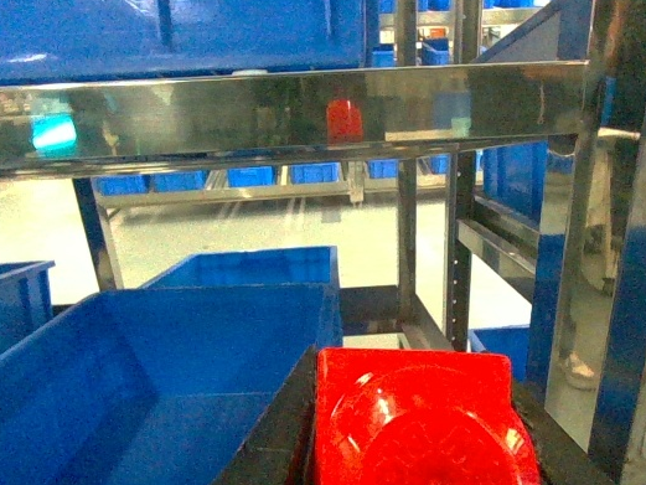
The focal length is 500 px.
Q1. What's the z-distance of the spot at (366, 6) from the camera? In millimeters, please. Digits only.
A1. 318

Q2. Along the viewing direction, how far away is the spot at (630, 330)? In millimeters, please. Digits only.
A2. 334

Q3. depth check: the spot at (58, 409) beyond the spot at (175, 34)?
A3. Yes

Q4. Range to the spot at (415, 320)? In millimeters, please. Digits only.
A4. 1050

Q5. distance the spot at (630, 330) and the spot at (19, 272)
In millimeters, please. Digits only.
A5. 1085

Q6. How far apart are the spot at (631, 181) and the spot at (415, 320) in real space, point to point? In millimeters, please. Digits only.
A6. 795

